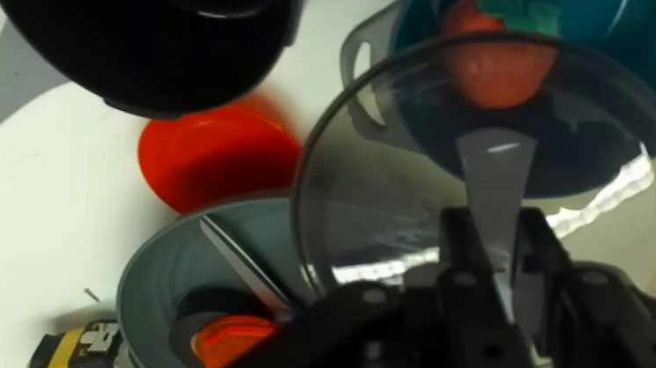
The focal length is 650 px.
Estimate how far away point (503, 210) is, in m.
0.161
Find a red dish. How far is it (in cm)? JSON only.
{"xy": [219, 153], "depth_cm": 35.2}
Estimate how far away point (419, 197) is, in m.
0.176
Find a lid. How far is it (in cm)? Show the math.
Position in the image: (496, 122)
Edges: (496, 268), (498, 32)
Apparent size = √((498 - 496)² + (268 - 32)²) = 236 px
True size ≈ 5.9 cm
Depth = focal length × true size / apparent size = 650 × 5.9 / 236 = 16.3 cm
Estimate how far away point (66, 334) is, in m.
0.452
